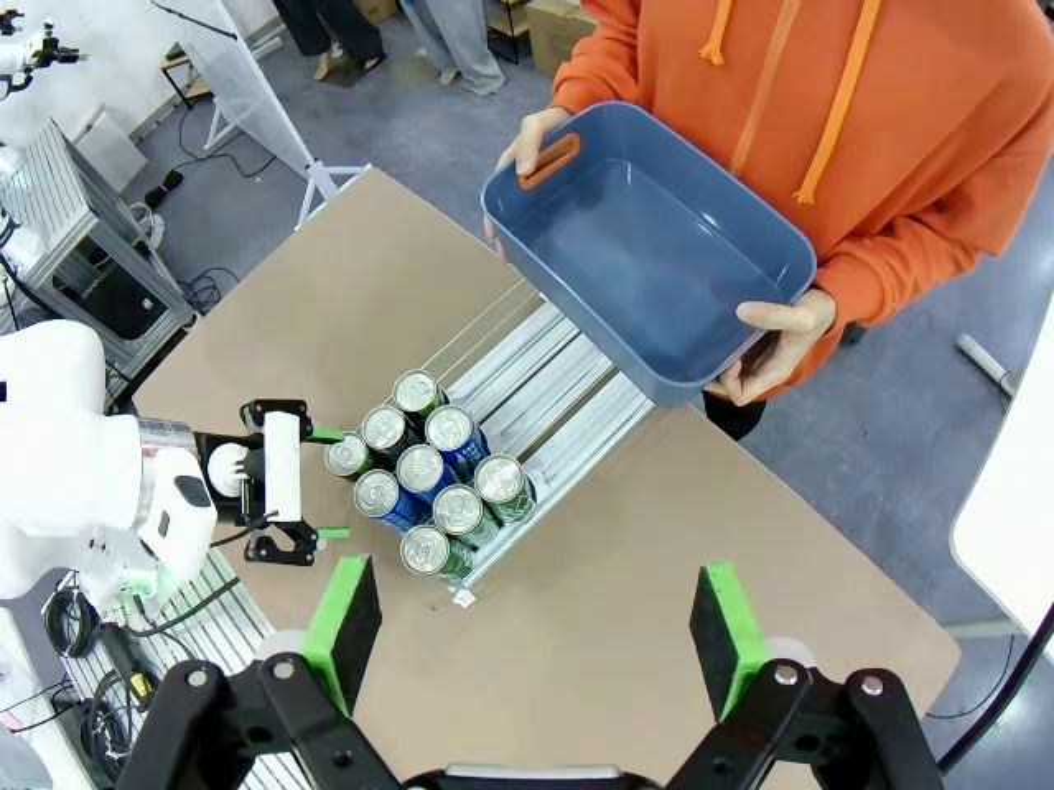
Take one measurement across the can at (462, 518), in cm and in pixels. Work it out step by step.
Real size ~ 4.9 cm
Edges: (444, 531), (483, 504)
Size in the image = sqrt((483 - 444)**2 + (531 - 504)**2) = 47 px
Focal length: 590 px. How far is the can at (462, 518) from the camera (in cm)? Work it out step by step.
Distance from the camera = focal length * real size / size in the image = 590 * 4.9 / 47 = 61.5 cm
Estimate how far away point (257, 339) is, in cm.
87.3
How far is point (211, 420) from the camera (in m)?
0.83
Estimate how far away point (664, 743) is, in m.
0.61
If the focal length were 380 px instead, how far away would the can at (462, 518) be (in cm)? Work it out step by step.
Distance from the camera = focal length * real size / size in the image = 380 * 4.9 / 47 = 39.6 cm
